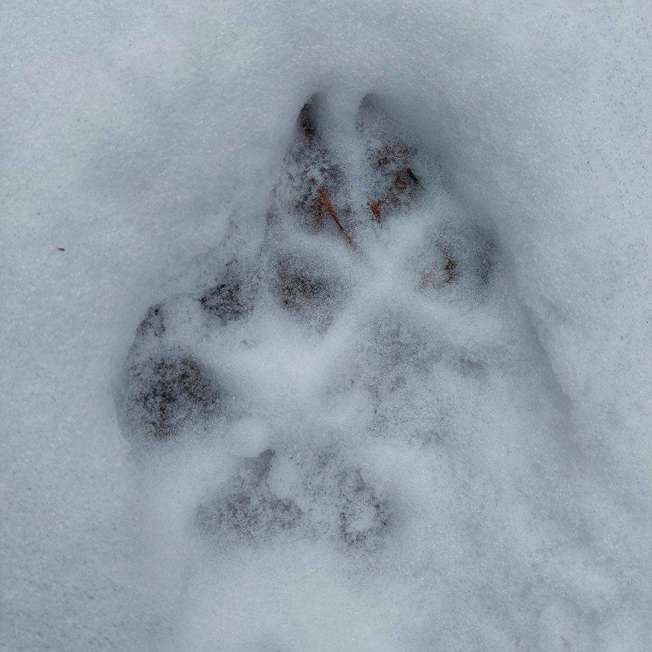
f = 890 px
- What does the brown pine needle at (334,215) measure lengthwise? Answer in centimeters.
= 1.6
